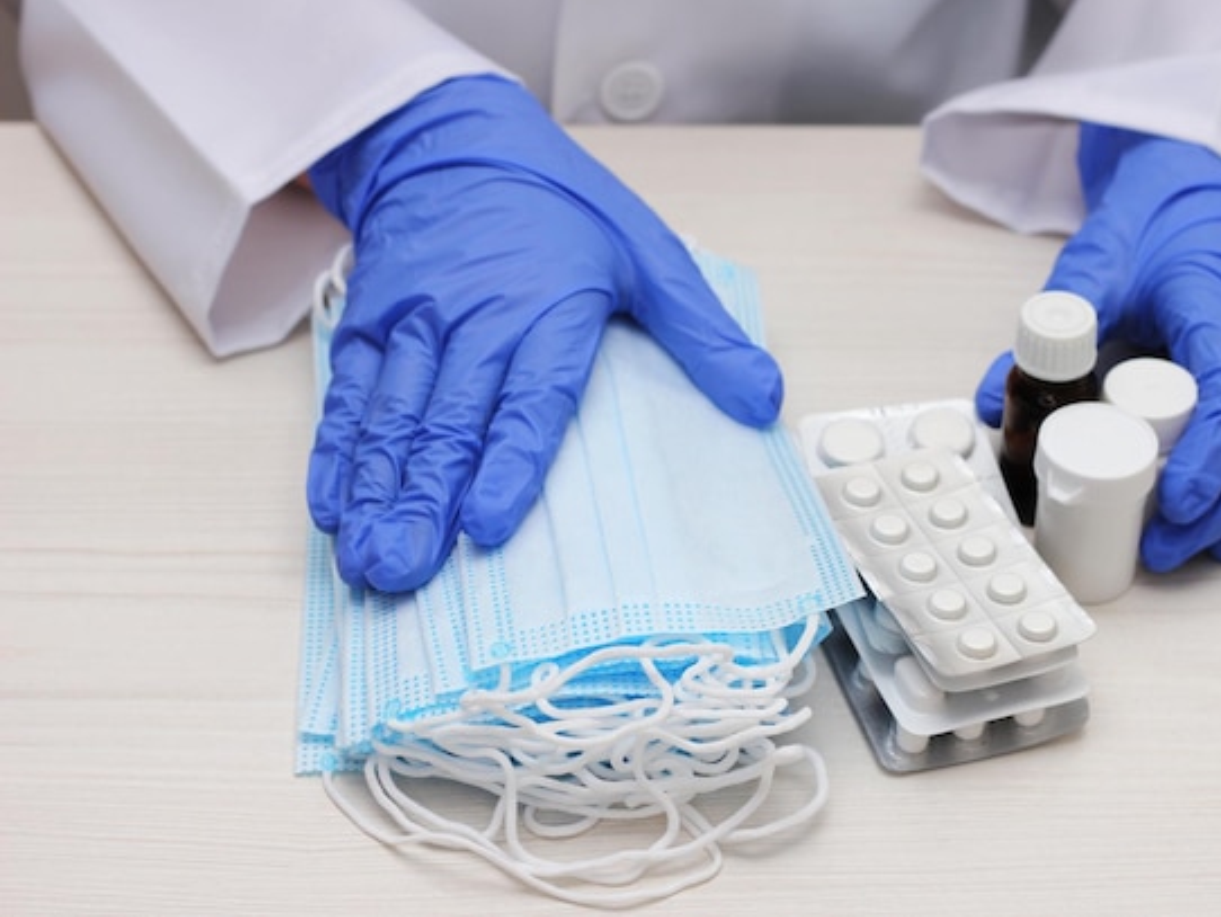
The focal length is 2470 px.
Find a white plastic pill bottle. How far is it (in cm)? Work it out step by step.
Location: (1093, 496)
Endpoints: (1089, 602), (1098, 402)
Size in pixels = √((1098 − 1089)² + (602 − 402)²) = 200 px
Physical size ≈ 5.5 cm
Distance from the camera = focal length × physical size / size in pixels = 2470 × 5.5 / 200 = 67.9 cm
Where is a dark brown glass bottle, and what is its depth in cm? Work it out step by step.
Location: (1044, 384)
Endpoints: (1019, 519), (1068, 294)
Size in pixels = √((1068 − 1019)² + (519 − 294)²) = 230 px
Physical size ≈ 6.4 cm
Distance from the camera = focal length × physical size / size in pixels = 2470 × 6.4 / 230 = 68.7 cm
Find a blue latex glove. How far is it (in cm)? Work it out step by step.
Location: (485, 321)
Endpoints: (372, 586), (566, 136)
Size in pixels = √((566 − 372)² + (586 − 136)²) = 490 px
Physical size ≈ 14.3 cm
Distance from the camera = focal length × physical size / size in pixels = 2470 × 14.3 / 490 = 72.1 cm
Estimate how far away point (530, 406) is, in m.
0.684
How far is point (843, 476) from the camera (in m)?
0.694
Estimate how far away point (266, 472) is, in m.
0.744
